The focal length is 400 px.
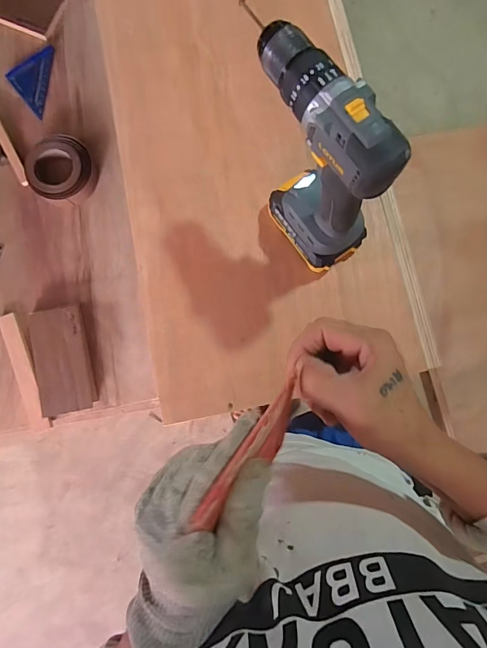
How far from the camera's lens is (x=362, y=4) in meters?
1.395

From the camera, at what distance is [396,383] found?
0.851 ft

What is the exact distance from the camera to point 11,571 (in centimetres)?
132.2

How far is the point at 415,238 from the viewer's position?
1.275 metres

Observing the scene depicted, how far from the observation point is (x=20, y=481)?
1.306m

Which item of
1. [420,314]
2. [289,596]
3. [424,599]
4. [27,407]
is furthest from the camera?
[27,407]

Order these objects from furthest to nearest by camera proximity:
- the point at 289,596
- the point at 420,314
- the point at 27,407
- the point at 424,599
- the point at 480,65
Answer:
1. the point at 480,65
2. the point at 27,407
3. the point at 420,314
4. the point at 289,596
5. the point at 424,599

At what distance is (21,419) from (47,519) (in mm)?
390

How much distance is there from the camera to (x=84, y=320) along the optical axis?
1.208 meters

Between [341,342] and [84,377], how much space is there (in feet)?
3.360

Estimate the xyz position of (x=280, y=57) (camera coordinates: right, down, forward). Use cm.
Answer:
(3.0, -21.5, 31.7)

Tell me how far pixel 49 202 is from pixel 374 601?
4.283 ft

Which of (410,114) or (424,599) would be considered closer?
(424,599)

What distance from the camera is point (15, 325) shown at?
3.930 ft

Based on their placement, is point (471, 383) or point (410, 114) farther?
point (410, 114)

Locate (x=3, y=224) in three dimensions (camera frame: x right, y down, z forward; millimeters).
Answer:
(-718, -299, 1234)

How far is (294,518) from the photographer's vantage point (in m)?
0.322

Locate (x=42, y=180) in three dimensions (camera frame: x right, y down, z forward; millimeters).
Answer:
(-596, -428, 1216)

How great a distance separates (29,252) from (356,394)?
1238 millimetres

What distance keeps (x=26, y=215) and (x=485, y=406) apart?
1.506 meters

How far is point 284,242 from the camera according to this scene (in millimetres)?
499

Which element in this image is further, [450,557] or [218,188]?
[218,188]

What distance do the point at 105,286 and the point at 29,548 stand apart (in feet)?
2.927
